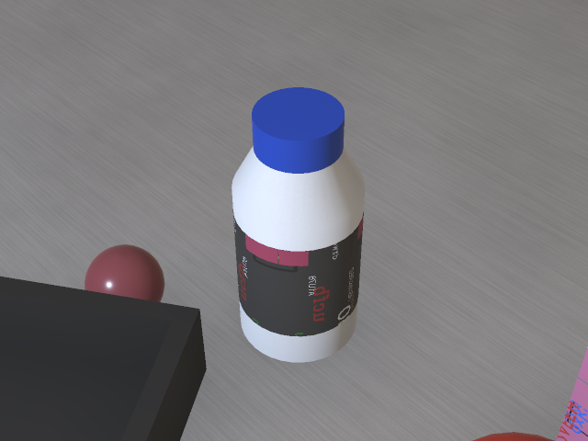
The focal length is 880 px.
the bottle width (real) (meters):
0.044
width across the ball (meters):
0.028
camera range to the ball (meters):
0.326
3D distance between the ball @ (126,274) and the bottle @ (298,228) (meters):
0.078
